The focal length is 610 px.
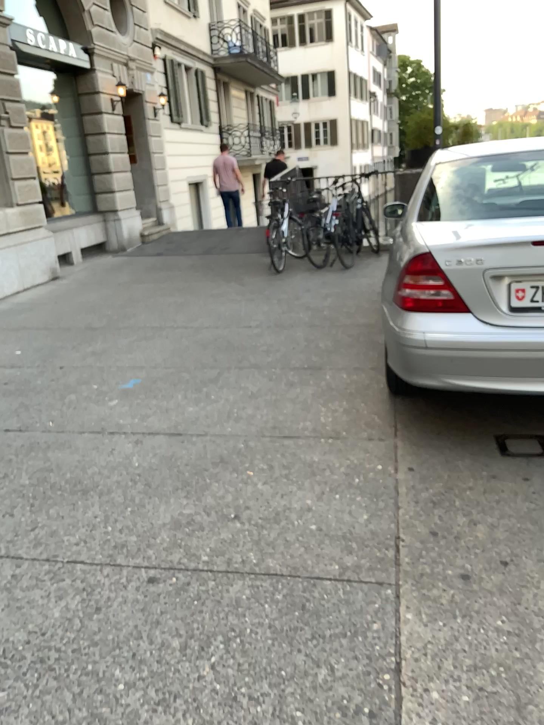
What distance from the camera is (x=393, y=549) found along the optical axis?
2266mm

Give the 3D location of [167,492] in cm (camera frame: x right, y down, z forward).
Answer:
(-48, 60, 275)

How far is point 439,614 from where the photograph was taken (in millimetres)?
1937

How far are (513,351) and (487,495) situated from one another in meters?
0.62

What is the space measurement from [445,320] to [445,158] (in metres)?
1.35

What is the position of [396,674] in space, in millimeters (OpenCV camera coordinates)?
(349, 885, 1723)

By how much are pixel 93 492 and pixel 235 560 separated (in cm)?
87

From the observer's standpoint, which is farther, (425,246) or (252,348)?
(252,348)

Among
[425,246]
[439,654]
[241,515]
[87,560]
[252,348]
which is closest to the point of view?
[439,654]

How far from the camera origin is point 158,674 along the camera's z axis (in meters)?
1.77

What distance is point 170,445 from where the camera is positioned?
323 centimetres

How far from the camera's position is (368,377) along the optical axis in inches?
159

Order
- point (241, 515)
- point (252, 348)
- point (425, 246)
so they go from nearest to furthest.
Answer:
point (241, 515), point (425, 246), point (252, 348)

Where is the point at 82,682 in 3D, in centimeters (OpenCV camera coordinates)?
(-55, 93, 176)

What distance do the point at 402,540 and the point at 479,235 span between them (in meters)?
1.32

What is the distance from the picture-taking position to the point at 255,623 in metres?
1.94

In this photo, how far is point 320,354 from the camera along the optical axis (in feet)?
14.9

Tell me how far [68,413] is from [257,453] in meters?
1.34

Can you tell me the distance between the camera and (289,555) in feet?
7.44

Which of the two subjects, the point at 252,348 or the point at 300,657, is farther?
the point at 252,348

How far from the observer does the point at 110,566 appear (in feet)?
7.42

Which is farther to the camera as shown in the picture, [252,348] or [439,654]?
[252,348]

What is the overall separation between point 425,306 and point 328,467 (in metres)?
0.88
